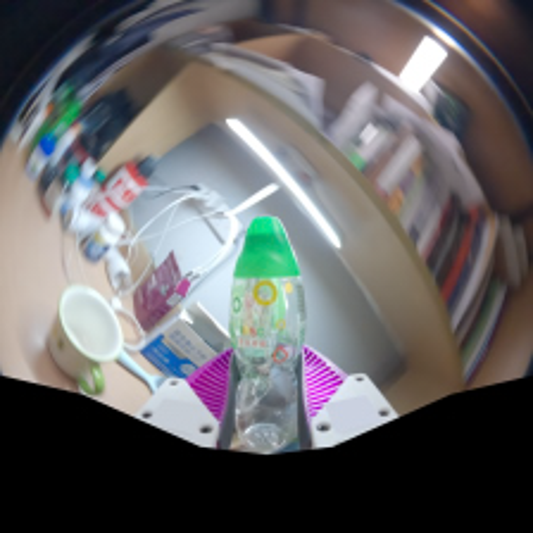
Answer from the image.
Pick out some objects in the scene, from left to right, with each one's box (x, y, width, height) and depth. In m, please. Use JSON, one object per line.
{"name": "white bottle", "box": [81, 212, 45, 50], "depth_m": 0.311}
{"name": "red and white container", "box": [88, 162, 60, 57], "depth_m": 0.398}
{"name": "light blue handle", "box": [117, 352, 47, 41], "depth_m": 0.278}
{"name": "book", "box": [364, 126, 48, 57], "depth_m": 0.273}
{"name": "book", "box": [376, 133, 48, 62], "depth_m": 0.262}
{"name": "book", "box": [407, 169, 43, 81], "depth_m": 0.280}

